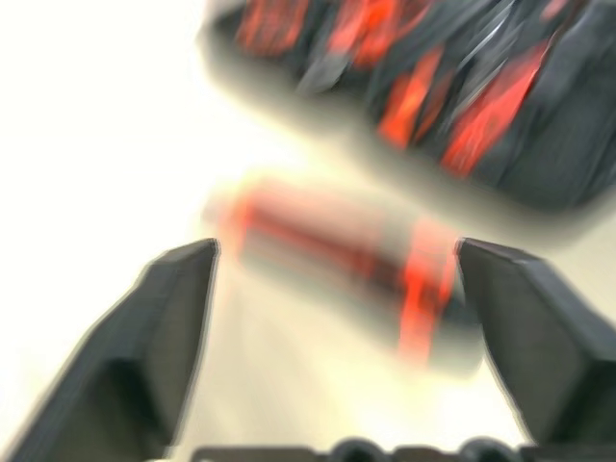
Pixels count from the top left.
Assess if the surface at x=369, y=64 is at a larger distance from the camera than the knife at pixel x=337, y=254. Yes or no? -> Yes
Q: distance between the surface at x=505, y=257 and the surface at x=369, y=64, in cm? Number only. -> 19
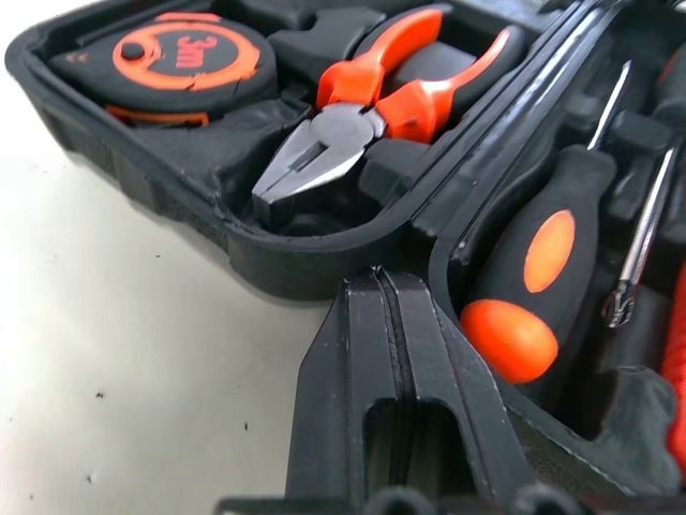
Assess if the screwdriver at pixel x=533, y=283 is at a larger distance from the camera than the pliers at pixel x=354, y=118. Yes or no? -> No
Q: distance between the screwdriver at pixel x=533, y=283 and the pliers at pixel x=354, y=118, in cm? Number only. -> 7
